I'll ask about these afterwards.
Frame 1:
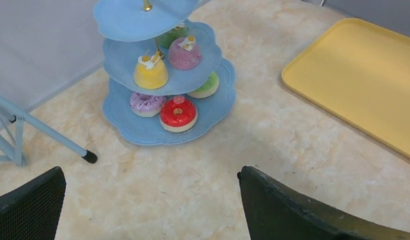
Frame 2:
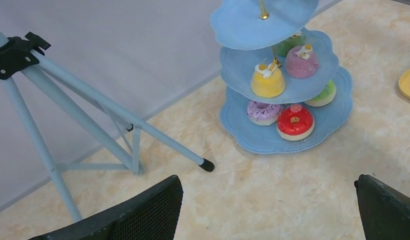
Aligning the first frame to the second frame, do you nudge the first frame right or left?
Right
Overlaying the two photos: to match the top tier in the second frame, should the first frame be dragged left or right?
Right
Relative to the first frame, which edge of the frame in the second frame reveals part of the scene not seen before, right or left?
Left
